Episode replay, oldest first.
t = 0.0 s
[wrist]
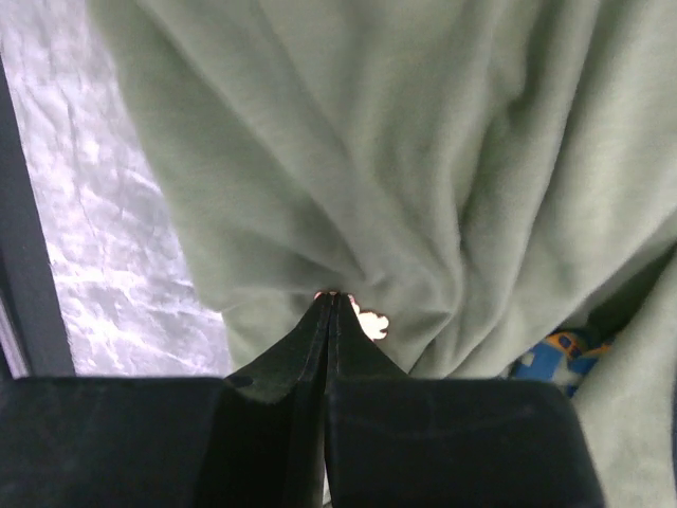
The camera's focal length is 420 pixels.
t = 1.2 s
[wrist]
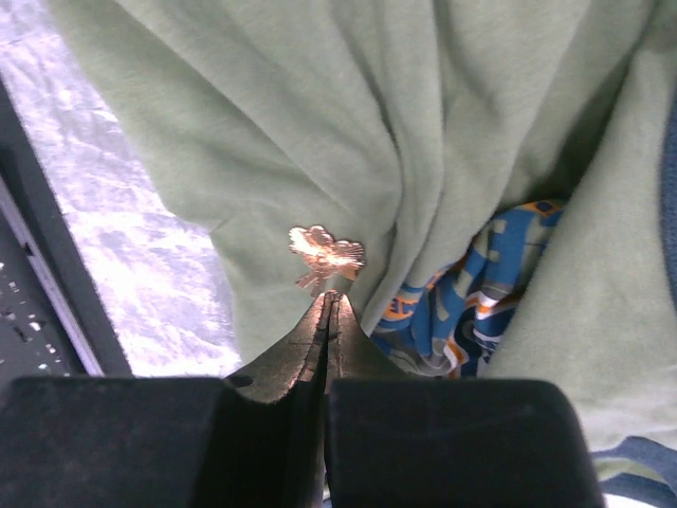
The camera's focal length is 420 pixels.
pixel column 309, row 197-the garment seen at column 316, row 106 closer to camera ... the garment seen at column 316, row 106
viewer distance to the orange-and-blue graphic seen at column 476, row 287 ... 5.9 in
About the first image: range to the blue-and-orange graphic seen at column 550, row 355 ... 5.7 in
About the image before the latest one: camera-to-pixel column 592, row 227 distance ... 4.3 in
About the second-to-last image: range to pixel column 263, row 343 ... 6.5 in
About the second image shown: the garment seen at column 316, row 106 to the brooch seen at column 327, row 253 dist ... 2.3 in
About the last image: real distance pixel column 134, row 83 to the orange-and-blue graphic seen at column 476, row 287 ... 5.1 in
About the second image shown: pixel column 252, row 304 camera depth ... 7.0 in
